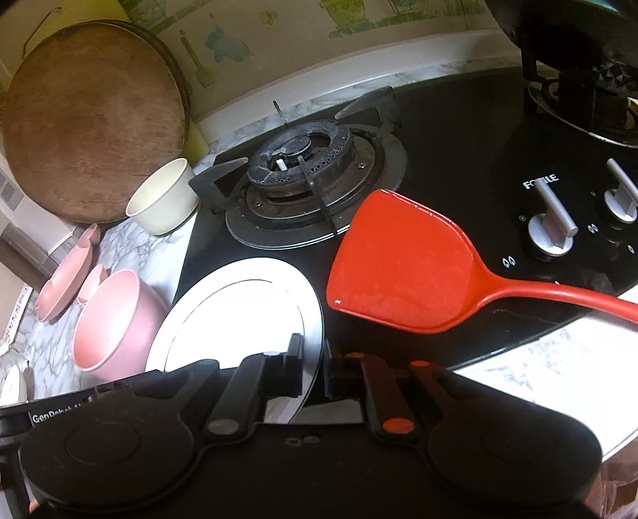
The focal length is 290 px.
range to point (127, 164) - 40 centimeters
depth order point (329, 175) vs point (461, 76) - farther - point (461, 76)
camera range to point (482, 269) - 16 centimeters
distance between point (482, 269) and point (127, 164) - 50 centimeters
distant one of point (248, 444), point (368, 221) - point (368, 221)
line length point (461, 76) to point (368, 221) - 38 centimeters
point (91, 227) observed depth - 48 centimeters
